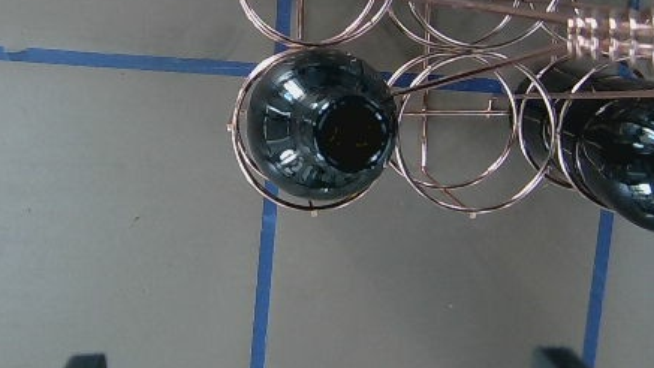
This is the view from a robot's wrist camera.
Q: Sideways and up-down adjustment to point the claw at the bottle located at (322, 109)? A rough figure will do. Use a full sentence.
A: Before approaching the bottle located at (322, 109), the arm must first move 7 mm to the right and 52 mm up.
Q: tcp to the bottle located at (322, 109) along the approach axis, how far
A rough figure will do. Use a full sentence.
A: Along the gripper's pointing direction, the bottle located at (322, 109) lies ahead of the fingertips by 71 mm.
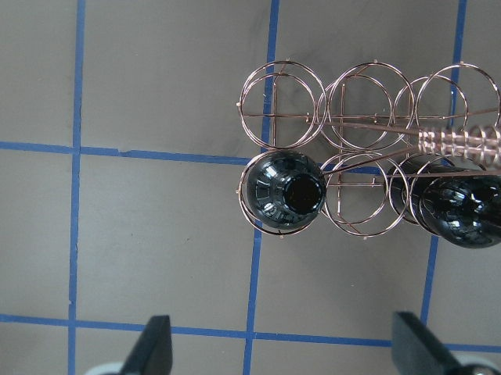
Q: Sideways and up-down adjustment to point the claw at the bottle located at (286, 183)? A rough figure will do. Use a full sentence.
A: Before approaching the bottle located at (286, 183), the arm must first move 9 mm to the right and 55 mm up.
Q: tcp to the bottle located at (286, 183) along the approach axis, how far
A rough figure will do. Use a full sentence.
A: Along the gripper's pointing direction, the bottle located at (286, 183) lies ahead of the fingertips by 71 mm.
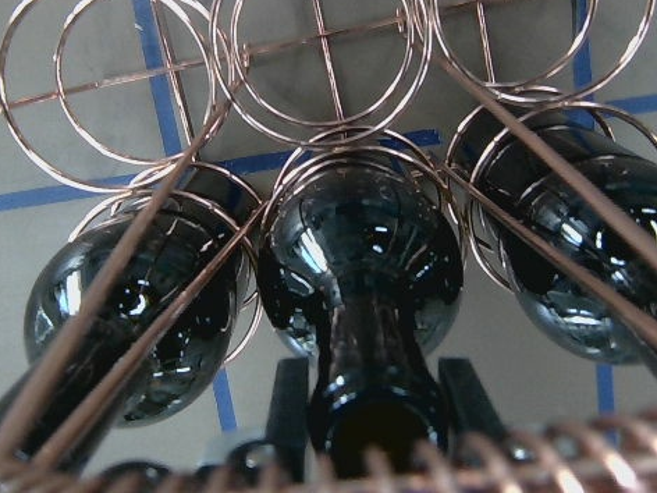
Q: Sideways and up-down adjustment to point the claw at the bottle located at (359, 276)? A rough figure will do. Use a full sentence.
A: Before approaching the bottle located at (359, 276), the arm must first move 3 mm to the left and 25 mm up.
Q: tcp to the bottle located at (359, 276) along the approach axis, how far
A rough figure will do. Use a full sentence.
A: Along the gripper's pointing direction, the bottle located at (359, 276) lies ahead of the fingertips by 20 mm.
